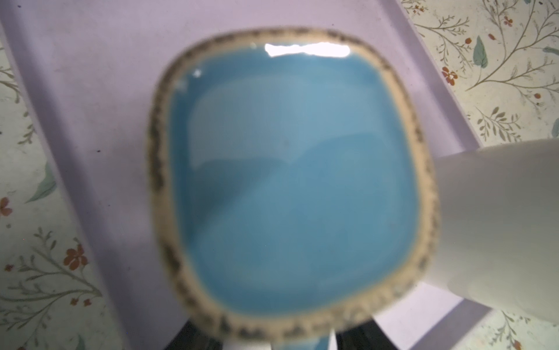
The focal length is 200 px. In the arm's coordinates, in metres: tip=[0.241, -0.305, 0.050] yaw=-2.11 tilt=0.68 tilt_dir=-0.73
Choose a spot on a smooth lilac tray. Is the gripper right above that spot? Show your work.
Smooth lilac tray: pixel (92, 52)
Going straight down, the gripper lands at: (270, 269)
Error right in the picture ≈ -0.121 m
Error up in the picture ≈ 0.133 m
Picture right, in the arm's axes = (cos(yaw), sin(yaw)) = (cos(-2.11), sin(-2.11)) = (-0.513, -0.858)
Picture up, in the arm's axes = (-sin(yaw), cos(yaw)) = (0.858, -0.513)
Move = error right × picture right + error up × picture up = -0.121 × (-0.513, -0.858) + 0.133 × (0.858, -0.513) = (0.176, 0.036) m
New position = tip + move = (0.241, -0.305) + (0.176, 0.036) = (0.417, -0.269) m
Distance to move = √(0.176² + 0.036²) = 0.180 m
Lined up (within 0.02 m)? 0.180 ≥ 0.02, so no
